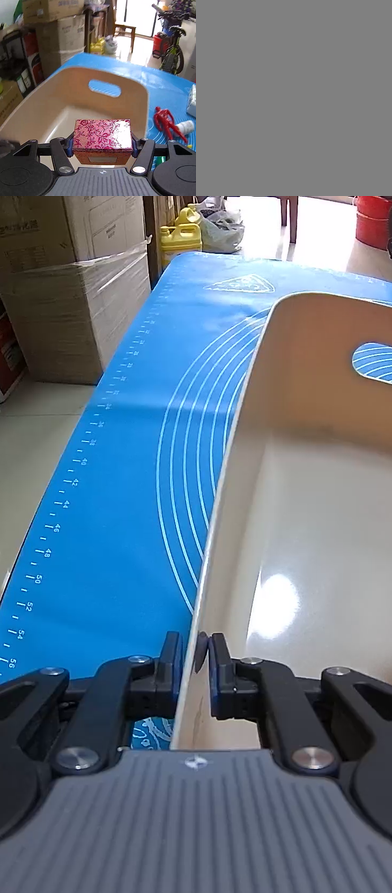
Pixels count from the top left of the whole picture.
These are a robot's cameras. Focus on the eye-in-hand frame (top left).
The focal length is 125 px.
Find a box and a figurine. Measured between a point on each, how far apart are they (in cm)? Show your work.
Box: pixel (102, 134), depth ~ 10.6 cm
Figurine: pixel (165, 121), depth ~ 29.9 cm
Difference in the image plane ~ 16.5 cm
Depth difference = 29.9 - 10.6 = 19.3 cm
Distance = sqrt(difference in the image plane**2 + depth difference**2) = sqrt(16.5**2 + 19.3**2) = 25.4 cm
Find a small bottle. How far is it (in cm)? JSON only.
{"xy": [185, 126], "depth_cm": 27.1}
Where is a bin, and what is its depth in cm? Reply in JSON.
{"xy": [40, 107], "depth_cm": 23.2}
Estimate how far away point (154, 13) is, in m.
2.130
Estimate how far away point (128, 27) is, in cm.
155.2
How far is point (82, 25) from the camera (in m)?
0.954
